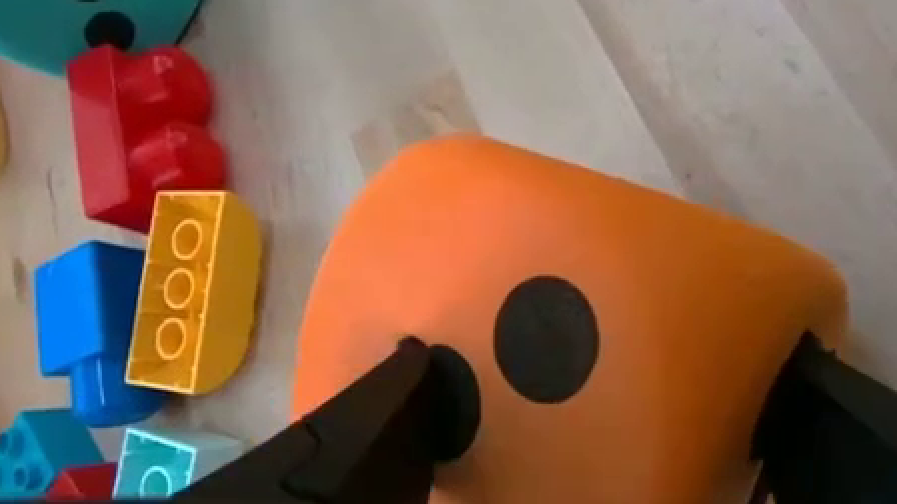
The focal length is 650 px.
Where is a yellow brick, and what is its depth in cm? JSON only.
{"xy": [198, 287], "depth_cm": 19.9}
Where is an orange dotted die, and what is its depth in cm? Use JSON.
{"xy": [626, 307], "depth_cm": 8.2}
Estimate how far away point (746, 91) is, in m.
0.161
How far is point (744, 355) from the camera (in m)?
0.082
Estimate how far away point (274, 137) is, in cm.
21.3
